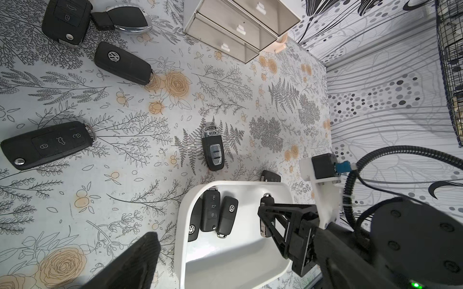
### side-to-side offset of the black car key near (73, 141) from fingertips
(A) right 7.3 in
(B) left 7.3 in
B

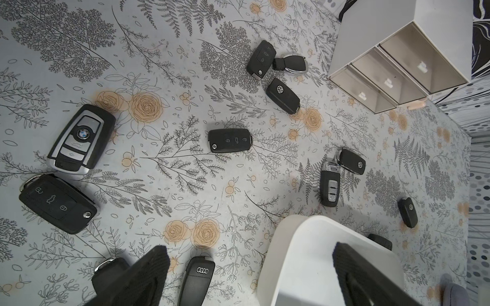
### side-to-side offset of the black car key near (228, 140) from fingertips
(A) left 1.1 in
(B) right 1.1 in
A

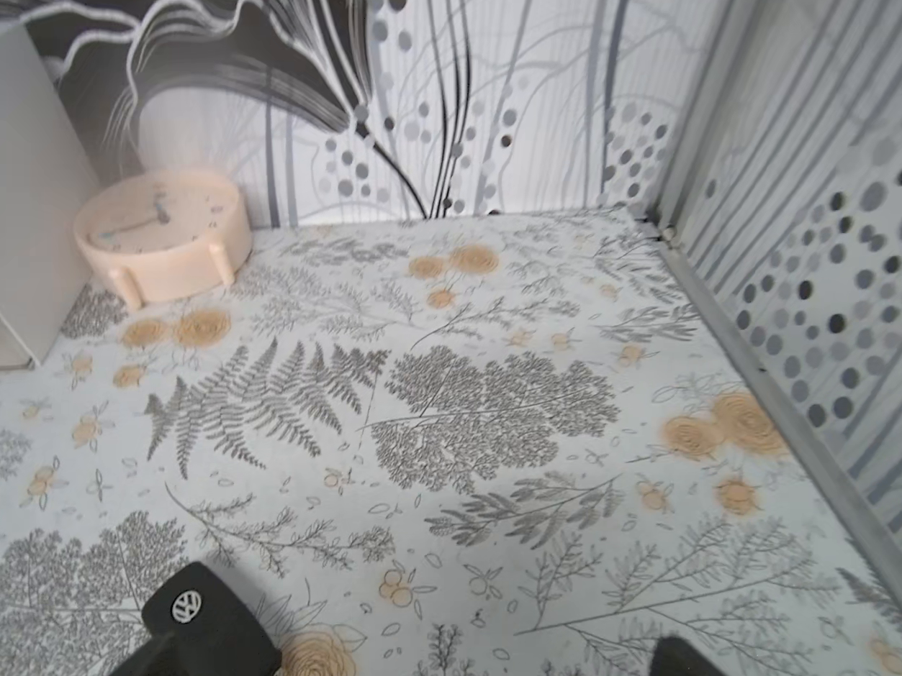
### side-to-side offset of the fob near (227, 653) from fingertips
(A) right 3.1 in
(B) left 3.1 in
B

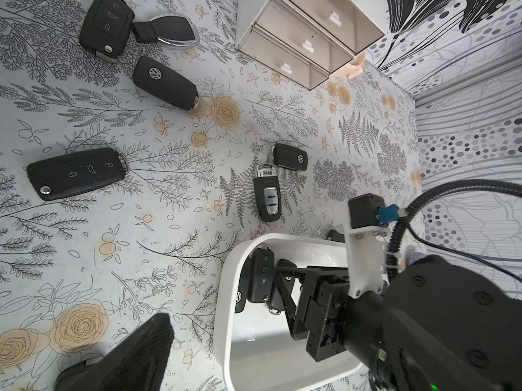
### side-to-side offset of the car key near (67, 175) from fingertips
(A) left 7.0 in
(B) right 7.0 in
A

